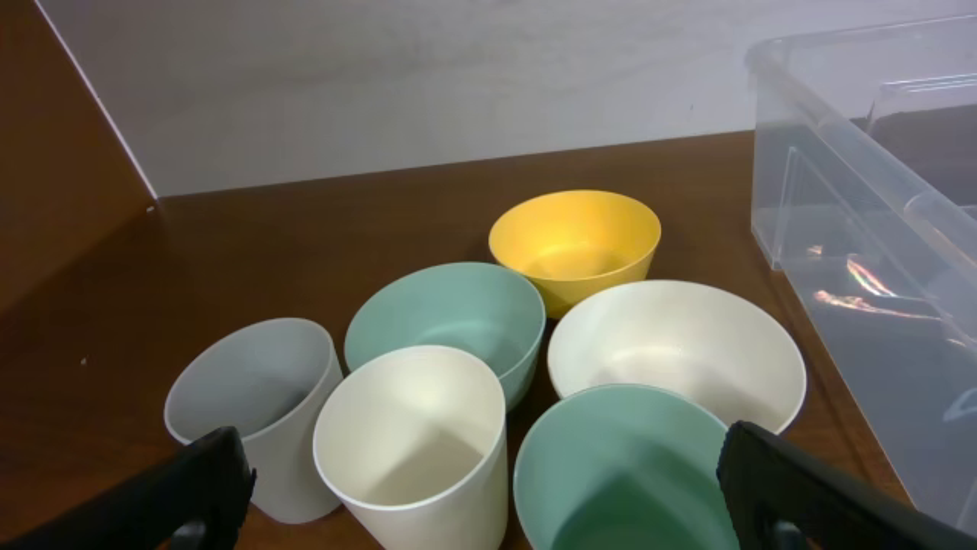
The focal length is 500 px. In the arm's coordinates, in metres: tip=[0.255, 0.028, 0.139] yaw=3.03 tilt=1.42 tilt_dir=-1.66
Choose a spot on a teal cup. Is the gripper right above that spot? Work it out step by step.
Teal cup: at (615, 486)
Where the gripper would land: below the picture
Gap right in the picture: about 0.037 m
Gap up in the picture: about 0.065 m
Picture right, in the arm's axes = (cos(yaw), sin(yaw)) = (cos(3.03), sin(3.03)) = (-0.994, 0.111)
Picture up, in the arm's axes = (-sin(yaw), cos(yaw)) = (-0.111, -0.994)
Move = gap right * picture right + gap up * picture up = 0.037 * (-0.994, 0.111) + 0.065 * (-0.111, -0.994) = (-0.044, -0.061) m
Target = tip + move = (0.255, 0.028) + (-0.044, -0.061) = (0.211, -0.033) m
Distance to move = sqrt((-0.044)^2 + (-0.061)^2) = 0.075 m
Lined up (within 0.02 m)? 0.075 >= 0.02, so no
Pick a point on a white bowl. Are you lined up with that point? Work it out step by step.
White bowl: at (669, 335)
Where the gripper would land: below the picture
Gap right in the picture: about 0.088 m
Gap up in the picture: about 0.164 m
Picture right, in the arm's axes = (cos(yaw), sin(yaw)) = (cos(3.03), sin(3.03)) = (-0.994, 0.111)
Picture up, in the arm's axes = (-sin(yaw), cos(yaw)) = (-0.111, -0.994)
Move = gap right * picture right + gap up * picture up = 0.088 * (-0.994, 0.111) + 0.164 * (-0.111, -0.994) = (-0.106, -0.153) m
Target = tip + move = (0.255, 0.028) + (-0.106, -0.153) = (0.149, -0.125) m
Distance to move = sqrt((-0.106)^2 + (-0.153)^2) = 0.186 m
Lined up (within 0.02 m)? 0.186 >= 0.02, so no
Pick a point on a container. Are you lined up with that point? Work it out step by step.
Container: at (866, 90)
Where the gripper would land: below the picture
Gap right in the picture: about 0.259 m
Gap up in the picture: about 0.300 m
Picture right, in the arm's axes = (cos(yaw), sin(yaw)) = (cos(3.03), sin(3.03)) = (-0.994, 0.111)
Picture up, in the arm's axes = (-sin(yaw), cos(yaw)) = (-0.111, -0.994)
Move = gap right * picture right + gap up * picture up = 0.259 * (-0.994, 0.111) + 0.300 * (-0.111, -0.994) = (-0.291, -0.269) m
Target = tip + move = (0.255, 0.028) + (-0.291, -0.269) = (-0.036, -0.241) m
Distance to move = sqrt((-0.291)^2 + (-0.269)^2) = 0.396 m
Lined up (within 0.02 m)? 0.396 >= 0.02, so no
